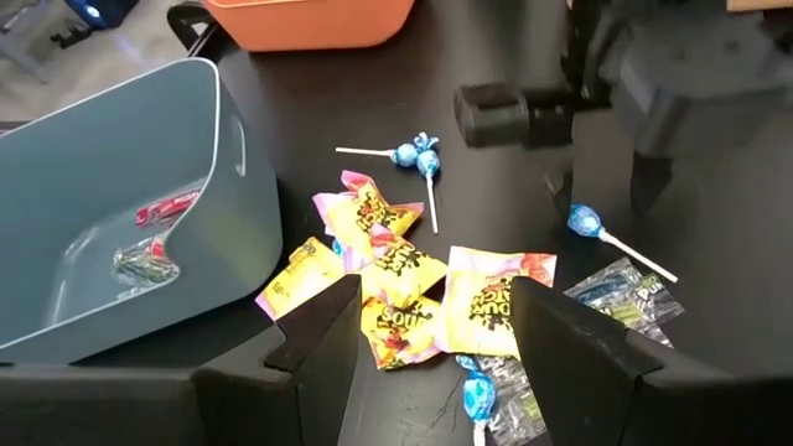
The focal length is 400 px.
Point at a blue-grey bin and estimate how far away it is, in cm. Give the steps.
Position in the image: (153, 140)
Edge pixels: (75, 104), (160, 328)
Apparent size = √((160 - 75)² + (328 - 104)²) = 240 px
Actual size ≈ 20.6 cm
Depth = focal length × actual size / apparent size = 400 × 20.6 / 240 = 34.3 cm
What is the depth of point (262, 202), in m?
0.322
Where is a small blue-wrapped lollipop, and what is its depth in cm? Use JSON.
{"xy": [428, 162], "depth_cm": 34.5}
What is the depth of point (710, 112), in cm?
15.2
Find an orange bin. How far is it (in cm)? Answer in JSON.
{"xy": [270, 25], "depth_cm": 47.4}
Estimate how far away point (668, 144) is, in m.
0.164
